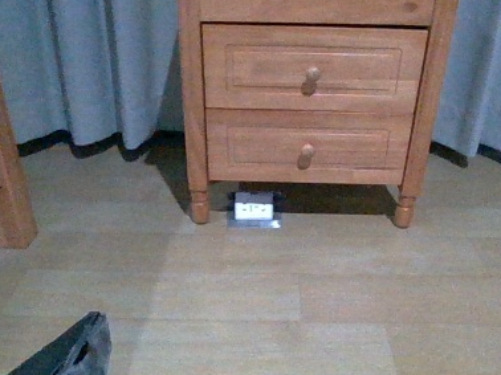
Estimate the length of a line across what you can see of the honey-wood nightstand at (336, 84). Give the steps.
True size ≈ 43.2 cm
Edge pixels: (183, 82), (441, 87)
Size in the image = sqrt((441 - 183)^2 + (87 - 82)^2) = 258 px
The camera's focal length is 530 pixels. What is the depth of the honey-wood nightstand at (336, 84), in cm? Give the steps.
Distance = focal length * true size / size in the image = 530 * 43.2 / 258 = 88.7 cm
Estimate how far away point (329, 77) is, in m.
0.882
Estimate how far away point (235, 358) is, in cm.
78.1
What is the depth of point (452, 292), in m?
0.922
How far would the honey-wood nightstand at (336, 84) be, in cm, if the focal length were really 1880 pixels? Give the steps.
Distance = focal length * true size / size in the image = 1880 * 43.2 / 258 = 314.8 cm
